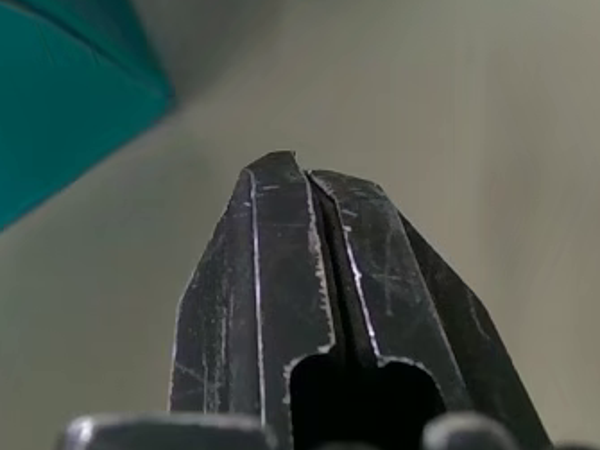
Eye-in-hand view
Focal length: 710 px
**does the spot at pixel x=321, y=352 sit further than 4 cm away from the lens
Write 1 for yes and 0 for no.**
1

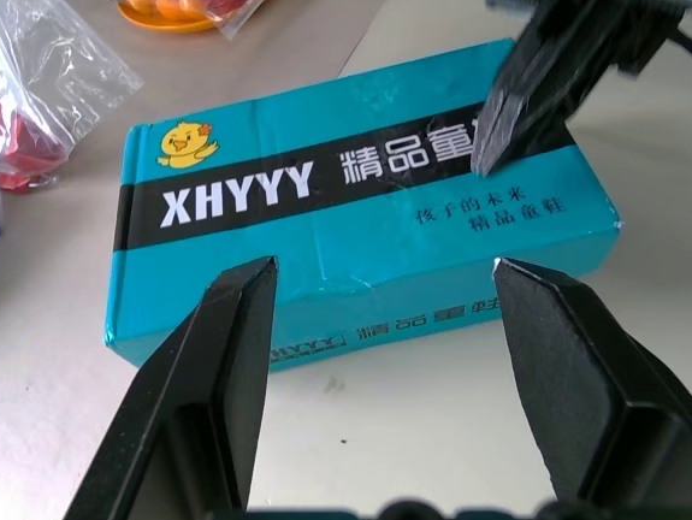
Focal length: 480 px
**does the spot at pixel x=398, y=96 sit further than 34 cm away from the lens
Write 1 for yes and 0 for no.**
0

